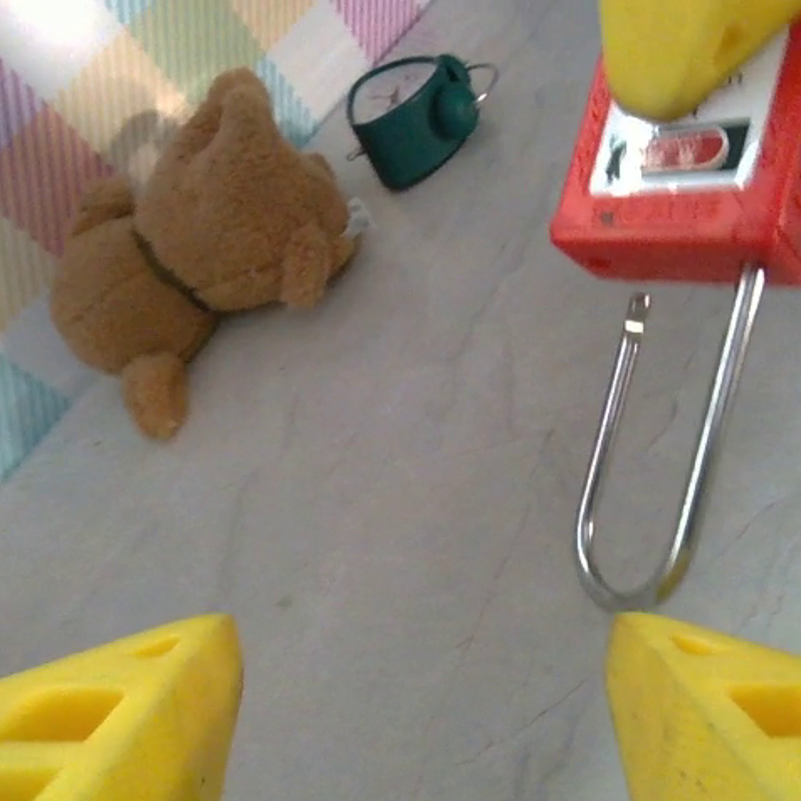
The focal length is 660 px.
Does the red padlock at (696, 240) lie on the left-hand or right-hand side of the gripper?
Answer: right
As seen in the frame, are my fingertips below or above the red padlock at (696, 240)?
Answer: below
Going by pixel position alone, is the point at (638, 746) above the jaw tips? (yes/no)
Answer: no
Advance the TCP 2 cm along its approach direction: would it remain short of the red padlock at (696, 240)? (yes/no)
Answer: yes
